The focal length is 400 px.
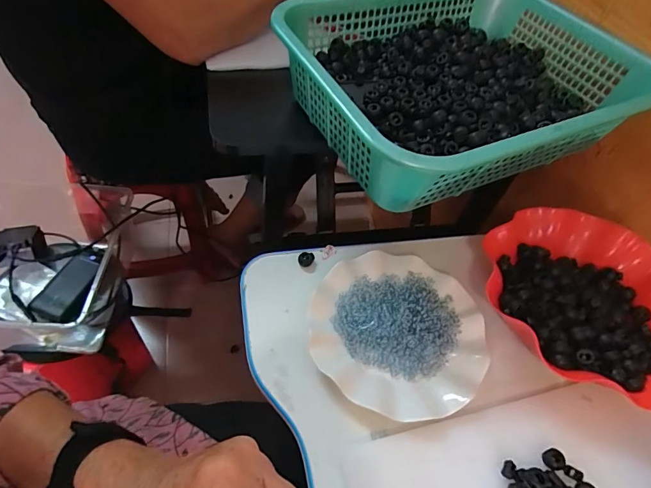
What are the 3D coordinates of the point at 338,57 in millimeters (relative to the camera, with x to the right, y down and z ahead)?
(15, -235, 506)

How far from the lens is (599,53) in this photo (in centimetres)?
51.2

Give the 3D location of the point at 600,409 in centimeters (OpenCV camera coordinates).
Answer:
(26.8, 16.2, 41.3)

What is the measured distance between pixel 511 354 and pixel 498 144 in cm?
23.2

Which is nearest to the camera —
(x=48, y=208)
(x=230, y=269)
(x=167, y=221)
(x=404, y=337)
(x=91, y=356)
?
(x=404, y=337)

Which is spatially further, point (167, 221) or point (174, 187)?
point (167, 221)

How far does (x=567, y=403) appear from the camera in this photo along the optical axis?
0.41 m

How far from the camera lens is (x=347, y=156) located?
0.42 meters

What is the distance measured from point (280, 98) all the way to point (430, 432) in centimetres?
49.6

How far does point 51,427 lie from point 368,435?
0.847 ft

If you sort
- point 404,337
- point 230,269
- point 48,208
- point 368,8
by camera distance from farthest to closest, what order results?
point 230,269 > point 48,208 > point 368,8 > point 404,337

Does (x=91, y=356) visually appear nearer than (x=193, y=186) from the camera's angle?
Yes

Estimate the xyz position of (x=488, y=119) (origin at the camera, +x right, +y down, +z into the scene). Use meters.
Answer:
(0.165, -0.128, 0.423)

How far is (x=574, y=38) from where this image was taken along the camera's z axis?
534mm

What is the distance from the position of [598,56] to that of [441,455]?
49.9 centimetres

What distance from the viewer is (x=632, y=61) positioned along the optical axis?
48.4 centimetres

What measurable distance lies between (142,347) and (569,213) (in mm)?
932

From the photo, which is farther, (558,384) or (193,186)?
(193,186)

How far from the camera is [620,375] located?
39.9cm

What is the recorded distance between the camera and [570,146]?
1.548 feet

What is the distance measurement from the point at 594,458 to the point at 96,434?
425 mm

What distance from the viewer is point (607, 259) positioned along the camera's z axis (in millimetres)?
518

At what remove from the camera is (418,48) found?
49.3cm
